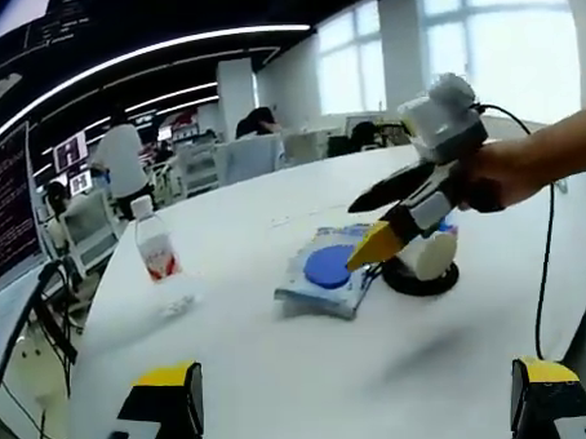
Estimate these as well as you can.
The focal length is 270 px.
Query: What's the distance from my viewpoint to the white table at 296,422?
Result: 194 millimetres
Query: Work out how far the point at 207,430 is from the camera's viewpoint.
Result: 196 millimetres
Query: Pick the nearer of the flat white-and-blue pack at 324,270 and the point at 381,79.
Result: the flat white-and-blue pack at 324,270
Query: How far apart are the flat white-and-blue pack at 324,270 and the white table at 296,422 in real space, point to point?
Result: 232 millimetres
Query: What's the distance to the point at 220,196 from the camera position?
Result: 993 millimetres
